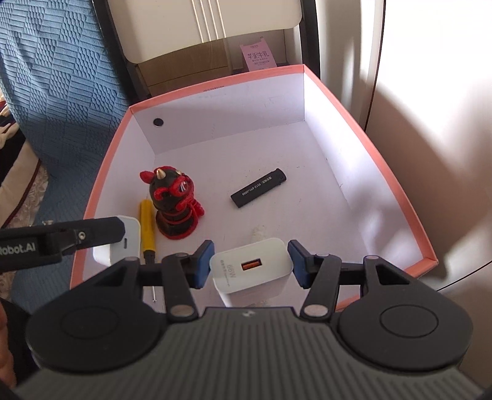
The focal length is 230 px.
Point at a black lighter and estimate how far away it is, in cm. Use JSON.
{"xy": [259, 187], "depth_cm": 30.9}
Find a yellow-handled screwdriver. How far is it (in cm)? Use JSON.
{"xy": [147, 224], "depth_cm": 28.1}
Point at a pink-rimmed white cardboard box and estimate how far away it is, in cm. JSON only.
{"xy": [344, 135], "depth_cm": 24.2}
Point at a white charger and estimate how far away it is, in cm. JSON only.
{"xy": [250, 270], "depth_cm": 11.6}
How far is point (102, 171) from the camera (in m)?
0.234
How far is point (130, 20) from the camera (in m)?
0.232
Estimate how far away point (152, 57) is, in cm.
28.6
